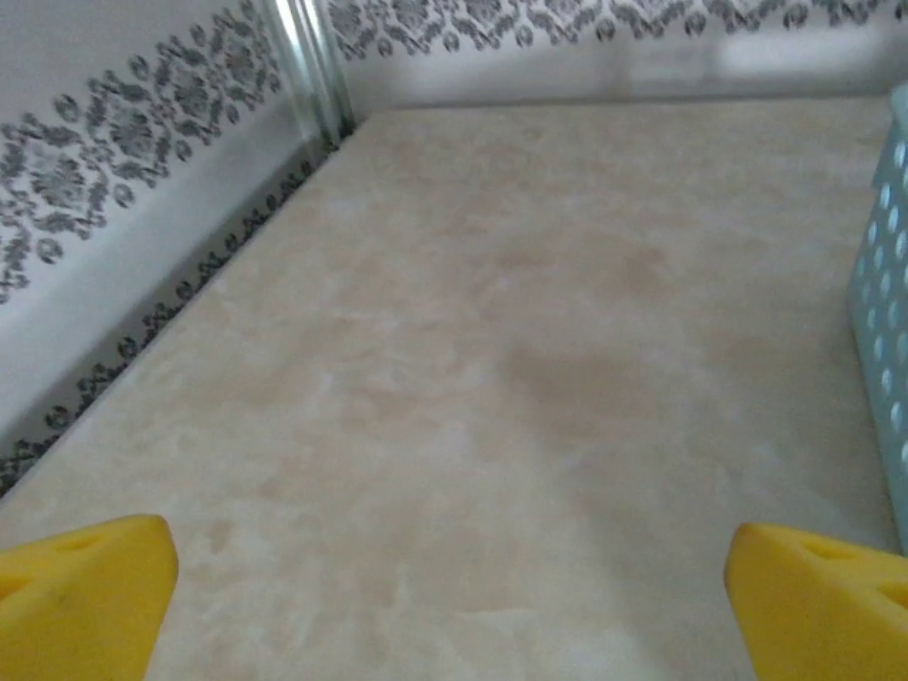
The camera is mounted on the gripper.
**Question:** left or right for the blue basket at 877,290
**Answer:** Pretty sure it's right.

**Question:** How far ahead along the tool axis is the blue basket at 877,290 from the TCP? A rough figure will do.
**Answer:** About 11 cm.

